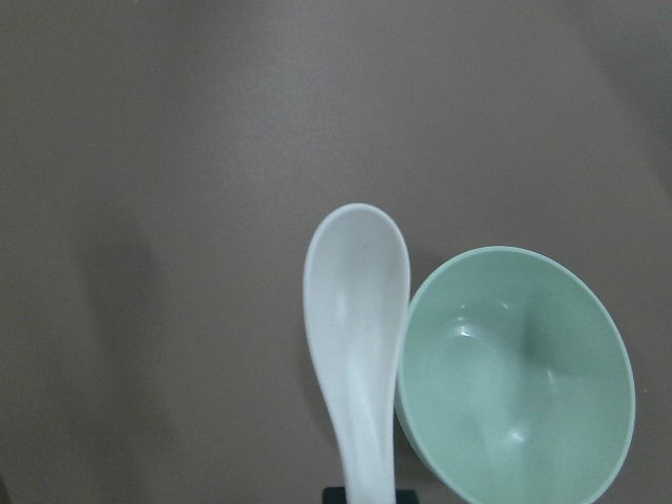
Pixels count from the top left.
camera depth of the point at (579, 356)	28.0 cm.
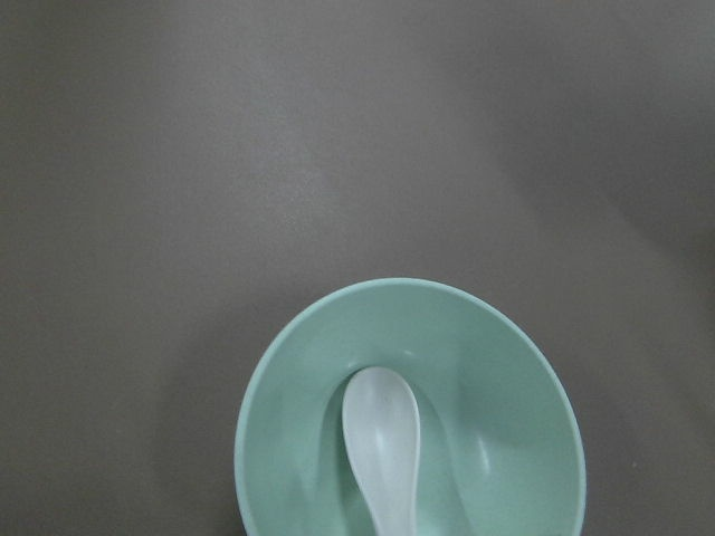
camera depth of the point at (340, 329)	22.2 cm.
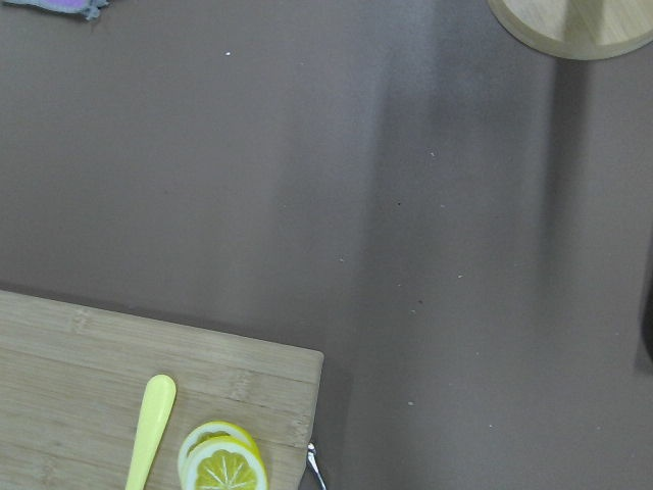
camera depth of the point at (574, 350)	32.4 cm.
